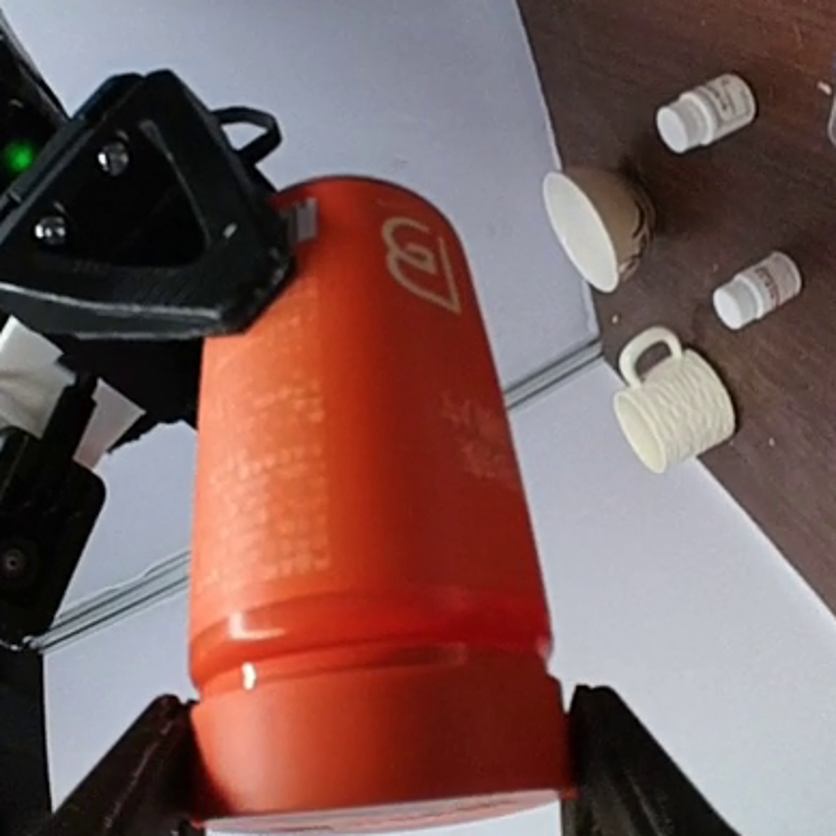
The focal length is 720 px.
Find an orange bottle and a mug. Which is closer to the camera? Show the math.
Orange bottle: pixel (370, 626), depth ≈ 7.6 cm
Mug: pixel (678, 411), depth ≈ 62.2 cm
Comparison: 7.6 < 62.2
Closer to the camera: orange bottle
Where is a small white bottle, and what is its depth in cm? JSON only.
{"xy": [710, 110], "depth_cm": 38.1}
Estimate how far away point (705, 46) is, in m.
0.402
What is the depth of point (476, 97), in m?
0.728
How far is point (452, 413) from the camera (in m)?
0.096
